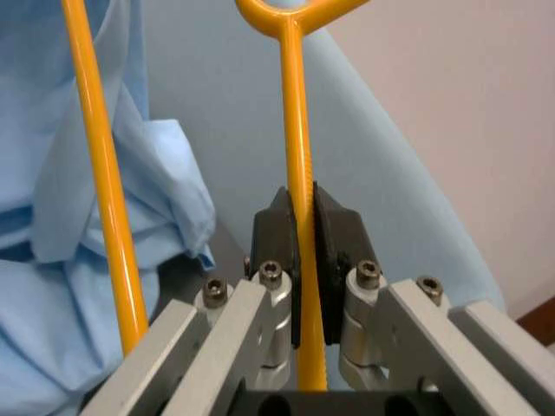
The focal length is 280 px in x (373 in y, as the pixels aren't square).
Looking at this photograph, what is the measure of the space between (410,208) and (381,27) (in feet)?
0.979

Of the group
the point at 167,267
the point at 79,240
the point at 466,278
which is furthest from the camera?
the point at 466,278

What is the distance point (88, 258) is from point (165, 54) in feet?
1.391

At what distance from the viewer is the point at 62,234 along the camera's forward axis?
0.253m

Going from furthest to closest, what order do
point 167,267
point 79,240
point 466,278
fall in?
point 466,278 > point 167,267 > point 79,240

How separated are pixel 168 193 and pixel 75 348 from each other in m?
0.137

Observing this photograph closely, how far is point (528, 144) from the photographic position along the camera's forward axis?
21.44 inches

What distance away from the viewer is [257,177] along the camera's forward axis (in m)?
0.585

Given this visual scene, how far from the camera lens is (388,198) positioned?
1.750 ft

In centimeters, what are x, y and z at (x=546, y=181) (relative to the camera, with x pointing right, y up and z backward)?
(53.5, 3.8, -54.5)

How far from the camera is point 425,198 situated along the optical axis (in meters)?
0.530

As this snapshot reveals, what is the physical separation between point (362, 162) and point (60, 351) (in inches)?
19.27

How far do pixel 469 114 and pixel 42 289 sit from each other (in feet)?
2.356

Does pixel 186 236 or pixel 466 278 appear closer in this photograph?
pixel 186 236

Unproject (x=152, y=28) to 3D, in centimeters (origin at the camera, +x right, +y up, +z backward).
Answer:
(-26.2, 28.8, -59.4)

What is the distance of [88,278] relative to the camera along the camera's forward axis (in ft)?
0.908

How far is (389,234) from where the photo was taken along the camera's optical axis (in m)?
0.540

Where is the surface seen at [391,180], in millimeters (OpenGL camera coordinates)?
(221, 39, -530)

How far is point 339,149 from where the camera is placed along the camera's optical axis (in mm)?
543

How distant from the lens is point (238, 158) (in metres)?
0.588

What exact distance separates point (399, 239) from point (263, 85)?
0.349m

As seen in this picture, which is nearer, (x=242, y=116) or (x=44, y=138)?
(x=44, y=138)

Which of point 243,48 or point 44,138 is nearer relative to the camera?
point 44,138
